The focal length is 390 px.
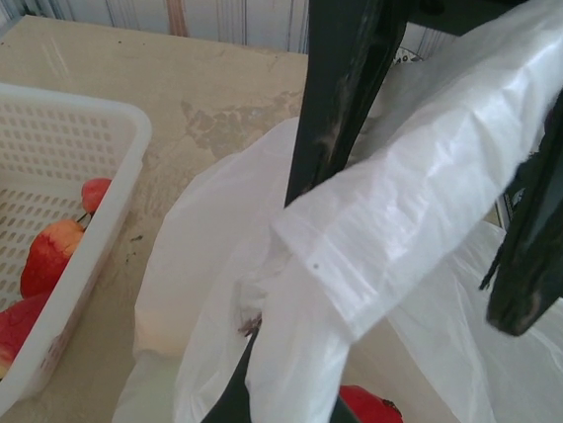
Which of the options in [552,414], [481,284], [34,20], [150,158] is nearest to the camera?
[552,414]

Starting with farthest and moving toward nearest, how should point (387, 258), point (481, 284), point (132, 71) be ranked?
point (132, 71), point (481, 284), point (387, 258)

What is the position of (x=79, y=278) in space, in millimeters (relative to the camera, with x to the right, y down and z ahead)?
(-130, 43, 245)

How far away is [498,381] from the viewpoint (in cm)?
31.6

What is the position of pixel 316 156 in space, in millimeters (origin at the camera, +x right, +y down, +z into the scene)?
(7, -11, 77)

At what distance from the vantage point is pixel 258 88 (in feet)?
1.739

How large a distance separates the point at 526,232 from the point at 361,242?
0.036 m

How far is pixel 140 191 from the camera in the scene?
16.31 inches

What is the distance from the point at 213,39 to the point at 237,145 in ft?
0.968

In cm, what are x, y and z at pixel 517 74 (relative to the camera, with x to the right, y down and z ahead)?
(3.8, -2.2, 6.2)

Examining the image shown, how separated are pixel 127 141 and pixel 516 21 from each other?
332mm

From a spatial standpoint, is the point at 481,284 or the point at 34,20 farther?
the point at 34,20

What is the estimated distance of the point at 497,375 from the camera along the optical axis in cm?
31.9

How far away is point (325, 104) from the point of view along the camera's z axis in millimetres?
74

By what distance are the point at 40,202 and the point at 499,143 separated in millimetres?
434

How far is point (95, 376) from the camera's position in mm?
306

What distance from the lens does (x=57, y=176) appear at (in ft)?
1.291

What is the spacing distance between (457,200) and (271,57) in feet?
1.851

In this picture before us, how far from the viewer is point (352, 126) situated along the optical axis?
3.50 inches

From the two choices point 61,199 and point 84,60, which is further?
point 84,60

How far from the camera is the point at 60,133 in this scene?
1.179ft

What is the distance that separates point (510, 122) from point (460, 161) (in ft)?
0.034

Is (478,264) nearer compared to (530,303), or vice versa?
(530,303)
